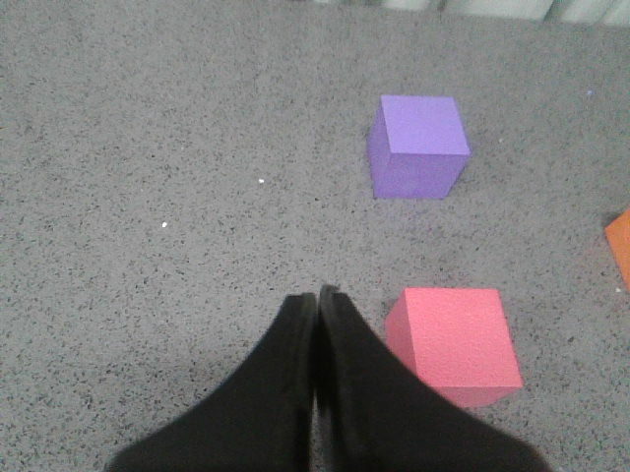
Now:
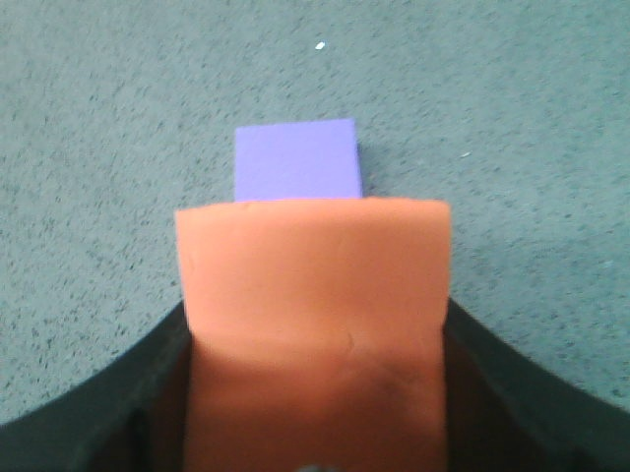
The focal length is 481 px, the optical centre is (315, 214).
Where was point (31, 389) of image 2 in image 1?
[225, 256]
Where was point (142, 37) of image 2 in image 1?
[267, 43]
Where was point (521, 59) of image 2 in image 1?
[528, 88]
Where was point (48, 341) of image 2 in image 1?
[233, 228]
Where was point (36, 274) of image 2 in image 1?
[215, 186]
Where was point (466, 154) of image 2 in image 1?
[501, 138]
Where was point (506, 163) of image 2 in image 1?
[526, 146]
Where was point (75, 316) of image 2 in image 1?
[249, 213]
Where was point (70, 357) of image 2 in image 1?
[251, 238]
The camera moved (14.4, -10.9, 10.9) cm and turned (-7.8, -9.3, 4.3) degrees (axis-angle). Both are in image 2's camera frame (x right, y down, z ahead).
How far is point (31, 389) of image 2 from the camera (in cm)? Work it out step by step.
Match in image 1: (225, 256)
Lens distortion: small
With the camera's turn undone = (225, 256) rotated by (7.8, 9.3, -4.3) degrees = (305, 194)
Disparity in x = 305 − 31 = 274 px
Pixels from centre = 305 − 315 = -10 px
Depth = (focal length × move right − pixels from centre × move ahead) ÷ disparity = (481 × 14.4 − (-10) × 10.9) ÷ 274 = (6926.4 − (-109)) ÷ 274 = 7035.4 ÷ 274 = 25.7 cm
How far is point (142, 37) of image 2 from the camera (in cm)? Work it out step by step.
Match in image 1: (267, 43)
Lens distortion: small
With the camera's turn undone = (267, 43) rotated by (7.8, 9.3, -4.3) degrees = (329, -32)
Disparity in x = 329 − 142 = 187 px
Pixels from centre = 329 − 315 = 14 px
Depth = (focal length × move right − pixels from centre × move ahead) ÷ disparity = (481 × 14.4 − 14 × 10.9) ÷ 187 = (6926.4 − 152.6) ÷ 187 = 6773.8 ÷ 187 = 36.2 cm
